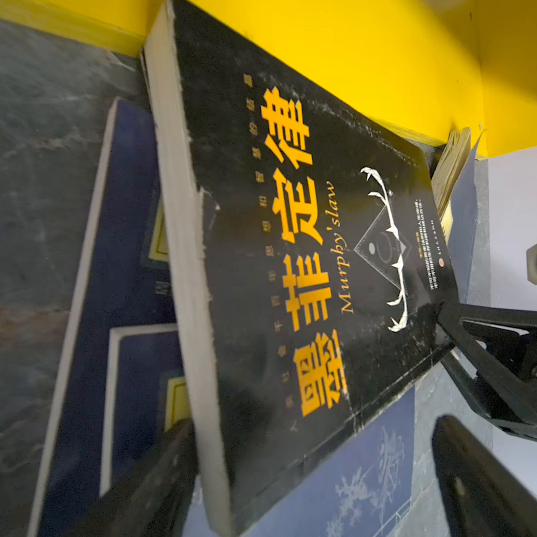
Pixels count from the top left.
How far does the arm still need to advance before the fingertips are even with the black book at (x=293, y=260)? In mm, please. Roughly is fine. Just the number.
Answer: 36
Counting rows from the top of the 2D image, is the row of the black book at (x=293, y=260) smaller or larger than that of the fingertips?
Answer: smaller
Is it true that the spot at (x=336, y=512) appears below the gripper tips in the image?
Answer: yes
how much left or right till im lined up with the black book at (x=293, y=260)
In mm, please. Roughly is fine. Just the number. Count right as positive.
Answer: -4
